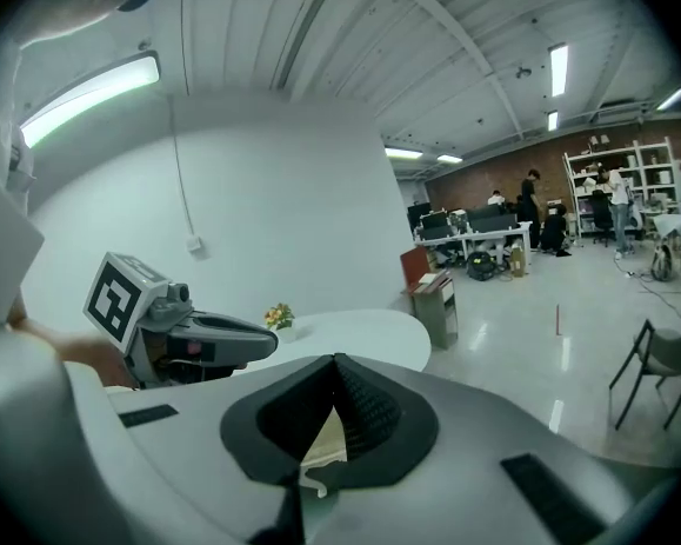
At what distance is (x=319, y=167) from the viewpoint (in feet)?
4.441

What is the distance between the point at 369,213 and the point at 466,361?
5.469ft

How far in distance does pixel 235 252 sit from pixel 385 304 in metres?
1.397

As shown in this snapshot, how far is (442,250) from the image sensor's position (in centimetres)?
412.6

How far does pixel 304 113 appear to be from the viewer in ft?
4.145

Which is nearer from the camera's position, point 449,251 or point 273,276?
point 273,276

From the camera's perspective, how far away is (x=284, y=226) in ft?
4.033

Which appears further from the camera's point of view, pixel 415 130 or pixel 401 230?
pixel 415 130

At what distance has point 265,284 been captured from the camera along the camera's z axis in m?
1.173

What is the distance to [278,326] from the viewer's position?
642mm

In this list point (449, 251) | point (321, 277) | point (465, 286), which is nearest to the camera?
point (321, 277)

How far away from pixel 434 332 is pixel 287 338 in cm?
157.8

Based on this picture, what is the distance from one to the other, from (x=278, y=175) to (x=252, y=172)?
0.636 feet

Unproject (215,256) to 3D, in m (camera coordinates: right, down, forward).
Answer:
(-0.808, -0.102, 1.002)

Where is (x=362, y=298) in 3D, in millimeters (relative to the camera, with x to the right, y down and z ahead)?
(203, 235, 1593)

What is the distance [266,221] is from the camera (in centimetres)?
116.4

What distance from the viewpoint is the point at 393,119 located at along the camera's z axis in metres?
2.203

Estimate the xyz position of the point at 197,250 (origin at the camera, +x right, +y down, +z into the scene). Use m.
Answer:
(-0.916, -0.137, 0.938)

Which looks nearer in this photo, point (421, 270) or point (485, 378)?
point (485, 378)

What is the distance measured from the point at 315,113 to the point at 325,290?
5.411ft

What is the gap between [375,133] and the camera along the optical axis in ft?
5.637

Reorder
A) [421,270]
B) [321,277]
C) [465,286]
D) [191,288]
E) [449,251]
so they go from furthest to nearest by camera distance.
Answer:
1. [449,251]
2. [465,286]
3. [421,270]
4. [321,277]
5. [191,288]

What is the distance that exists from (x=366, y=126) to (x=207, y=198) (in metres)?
1.793
